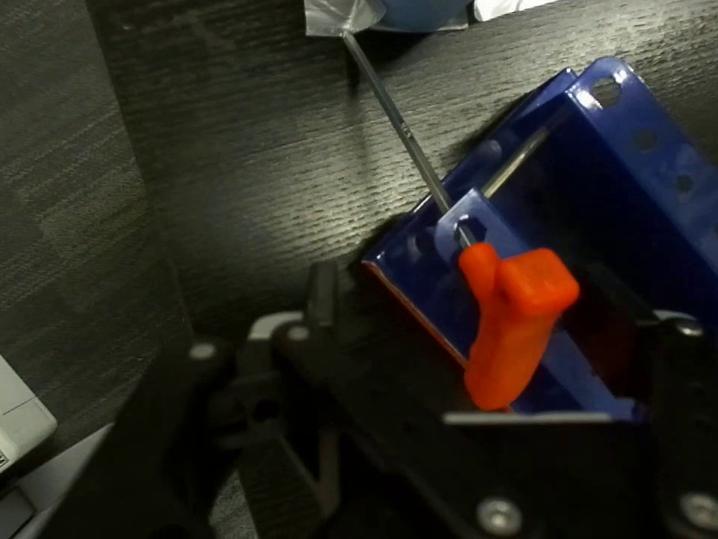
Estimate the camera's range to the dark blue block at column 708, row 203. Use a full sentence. The z-distance from the camera to the dark blue block at column 708, row 203 is 198 mm.
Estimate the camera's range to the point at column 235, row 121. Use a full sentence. The z-distance from the camera to the point at column 235, row 121 is 252 mm.
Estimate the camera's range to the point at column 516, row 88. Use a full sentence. The z-distance from the camera to the point at column 516, row 88 is 269 mm.
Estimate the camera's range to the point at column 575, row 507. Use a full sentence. The z-distance from the camera to the point at column 575, row 507 is 77 mm.
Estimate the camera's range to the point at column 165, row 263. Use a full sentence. The z-distance from the camera to the point at column 165, row 263 is 1253 mm.
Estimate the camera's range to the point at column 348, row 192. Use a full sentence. The z-distance from the camera to the point at column 348, row 192 is 259 mm.
